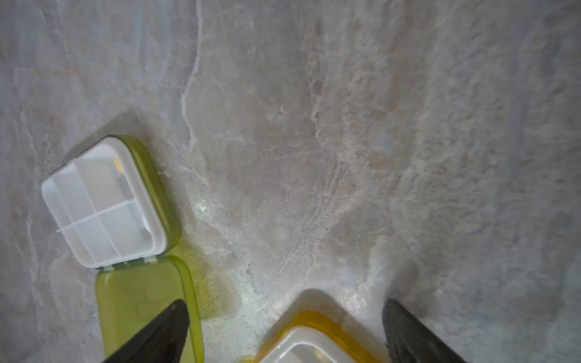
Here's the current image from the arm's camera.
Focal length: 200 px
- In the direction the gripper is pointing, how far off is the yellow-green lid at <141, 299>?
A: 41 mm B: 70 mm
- A: 41 mm
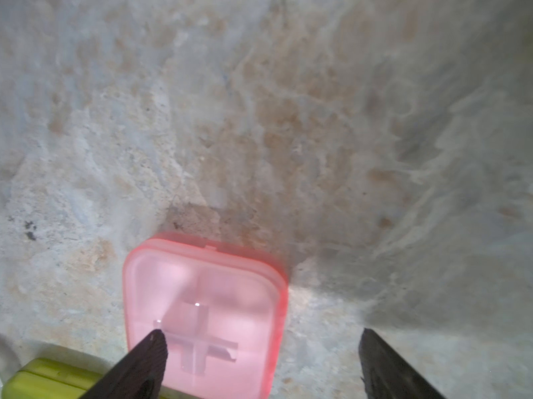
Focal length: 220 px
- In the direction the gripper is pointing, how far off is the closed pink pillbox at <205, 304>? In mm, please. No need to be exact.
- 10 mm
